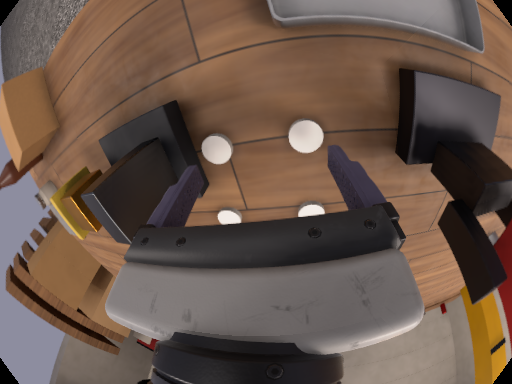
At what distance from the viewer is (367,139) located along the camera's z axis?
17.1 cm

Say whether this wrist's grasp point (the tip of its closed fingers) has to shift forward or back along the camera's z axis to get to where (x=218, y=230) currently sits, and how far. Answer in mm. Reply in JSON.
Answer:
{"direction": "back", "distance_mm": 83}

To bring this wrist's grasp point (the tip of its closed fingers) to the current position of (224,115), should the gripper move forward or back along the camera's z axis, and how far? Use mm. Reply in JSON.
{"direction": "forward", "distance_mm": 32}

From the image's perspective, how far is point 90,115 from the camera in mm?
194

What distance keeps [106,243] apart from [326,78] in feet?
2.511

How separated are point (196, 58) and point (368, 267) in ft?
0.686

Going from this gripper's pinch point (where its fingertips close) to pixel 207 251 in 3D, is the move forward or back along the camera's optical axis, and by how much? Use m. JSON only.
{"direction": "back", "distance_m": 0.090}

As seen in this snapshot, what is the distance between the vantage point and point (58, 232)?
112.6cm

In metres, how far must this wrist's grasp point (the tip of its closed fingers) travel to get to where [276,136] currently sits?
0.056

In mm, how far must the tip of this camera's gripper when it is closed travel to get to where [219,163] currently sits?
78

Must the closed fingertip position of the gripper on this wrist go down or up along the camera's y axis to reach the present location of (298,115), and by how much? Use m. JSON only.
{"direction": "up", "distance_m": 0.054}

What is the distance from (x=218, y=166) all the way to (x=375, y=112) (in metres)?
0.194

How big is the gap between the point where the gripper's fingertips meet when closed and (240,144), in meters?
0.063

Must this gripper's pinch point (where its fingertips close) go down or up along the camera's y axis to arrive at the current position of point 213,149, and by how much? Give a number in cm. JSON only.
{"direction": "up", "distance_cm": 2.5}

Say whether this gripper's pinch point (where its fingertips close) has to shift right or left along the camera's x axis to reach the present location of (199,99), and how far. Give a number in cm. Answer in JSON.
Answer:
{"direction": "left", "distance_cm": 6.5}

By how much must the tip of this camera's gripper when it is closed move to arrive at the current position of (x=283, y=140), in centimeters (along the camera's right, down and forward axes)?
(2.5, -3.3, 4.0)

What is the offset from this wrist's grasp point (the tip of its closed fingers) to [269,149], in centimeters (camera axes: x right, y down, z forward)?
(1.0, -2.4, 5.0)

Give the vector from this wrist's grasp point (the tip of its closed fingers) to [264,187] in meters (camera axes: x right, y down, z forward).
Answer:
(0.006, 0.017, 0.083)

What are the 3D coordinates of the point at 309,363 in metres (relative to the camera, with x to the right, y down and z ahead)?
(0.012, 0.038, 0.027)

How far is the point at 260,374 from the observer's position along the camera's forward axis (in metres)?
0.023
